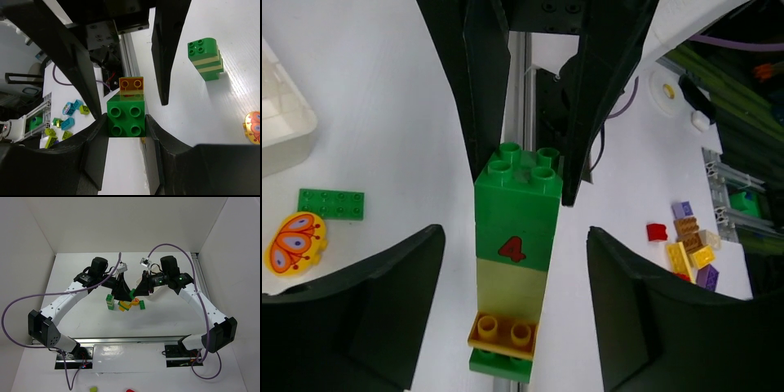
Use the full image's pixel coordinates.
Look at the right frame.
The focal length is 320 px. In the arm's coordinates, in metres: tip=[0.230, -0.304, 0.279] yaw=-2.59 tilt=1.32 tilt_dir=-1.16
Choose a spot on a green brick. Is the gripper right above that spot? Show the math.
Green brick: pixel (514, 220)
Spot straight below the gripper: (510, 234)
Offset right in the image: about -0.010 m
Offset up in the image: about -0.002 m
Image right, in the arm's axes = (cos(yaw), sin(yaw)) = (cos(-2.59), sin(-2.59)) = (-0.852, -0.524)
Image up, in the arm's axes = (-sin(yaw), cos(yaw)) = (0.524, -0.852)
Move = offset right * image right + offset up * image up = -0.010 * (-0.852, -0.524) + (-0.002) * (0.524, -0.852) = (0.007, 0.007) m
New position = tip + move = (0.230, -0.304) + (0.007, 0.007) = (0.237, -0.297) m
Length of the move = sqrt(0.007^2 + 0.007^2) = 0.010 m
Lined up (within 0.02 m)? 0.010 < 0.02, so yes
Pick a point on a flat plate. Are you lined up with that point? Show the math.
Flat plate: pixel (332, 204)
Spot straight below the gripper: (510, 234)
Offset right in the image: about -0.093 m
Offset up in the image: about 0.086 m
Image right, in the arm's axes = (cos(yaw), sin(yaw)) = (cos(-2.59), sin(-2.59)) = (-0.852, -0.524)
Image up, in the arm's axes = (-sin(yaw), cos(yaw)) = (0.524, -0.852)
Move = offset right * image right + offset up * image up = -0.093 * (-0.852, -0.524) + 0.086 * (0.524, -0.852) = (0.124, -0.025) m
New position = tip + move = (0.230, -0.304) + (0.124, -0.025) = (0.354, -0.329) m
Length of the move = sqrt(0.124^2 + (-0.025)^2) = 0.126 m
Lined up (within 0.02 m)? 0.126 >= 0.02, so no
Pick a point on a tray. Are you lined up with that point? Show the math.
Tray: pixel (282, 122)
Spot straight below the gripper: (510, 234)
Offset right in the image: about -0.158 m
Offset up in the image: about 0.169 m
Image right, in the arm's axes = (cos(yaw), sin(yaw)) = (cos(-2.59), sin(-2.59)) = (-0.852, -0.524)
Image up, in the arm's axes = (-sin(yaw), cos(yaw)) = (0.524, -0.852)
Move = offset right * image right + offset up * image up = -0.158 * (-0.852, -0.524) + 0.169 * (0.524, -0.852) = (0.223, -0.061) m
New position = tip + move = (0.230, -0.304) + (0.223, -0.061) = (0.453, -0.365) m
Length of the move = sqrt(0.223^2 + (-0.061)^2) = 0.231 m
Lined up (within 0.02 m)? 0.231 >= 0.02, so no
